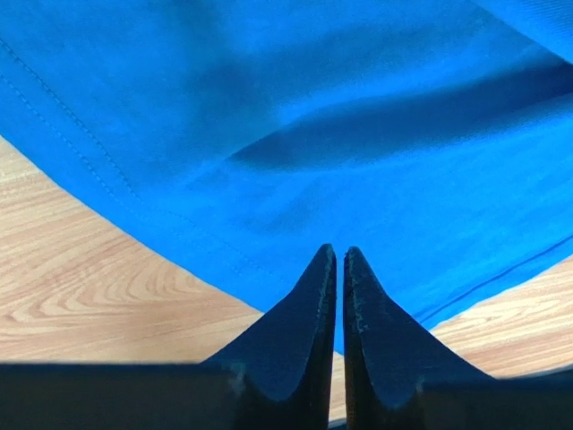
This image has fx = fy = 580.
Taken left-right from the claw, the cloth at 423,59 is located 2 cm right.
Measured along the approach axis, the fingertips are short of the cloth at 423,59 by 5 cm.
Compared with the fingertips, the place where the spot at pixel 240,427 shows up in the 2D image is lower.
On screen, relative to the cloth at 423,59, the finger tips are lower.
